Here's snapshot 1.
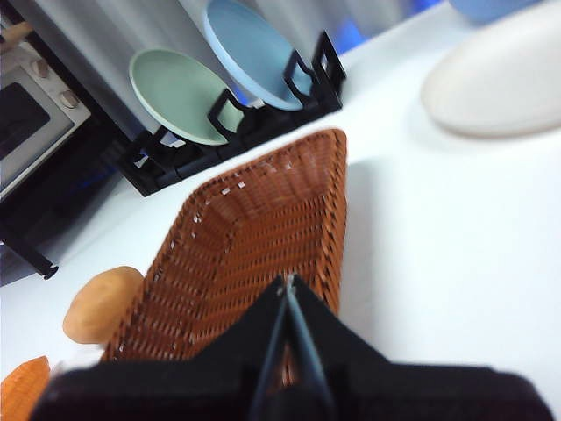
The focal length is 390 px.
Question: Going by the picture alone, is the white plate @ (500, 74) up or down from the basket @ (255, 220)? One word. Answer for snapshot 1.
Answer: up

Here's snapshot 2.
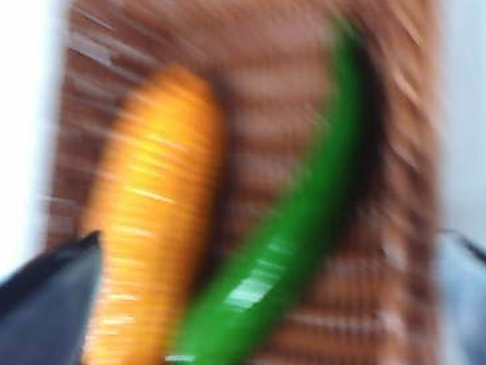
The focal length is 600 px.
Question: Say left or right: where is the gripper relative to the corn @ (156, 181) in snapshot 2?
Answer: right

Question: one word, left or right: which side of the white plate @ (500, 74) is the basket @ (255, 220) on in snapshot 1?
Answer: left

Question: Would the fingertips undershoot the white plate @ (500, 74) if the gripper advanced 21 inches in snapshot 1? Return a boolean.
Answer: false

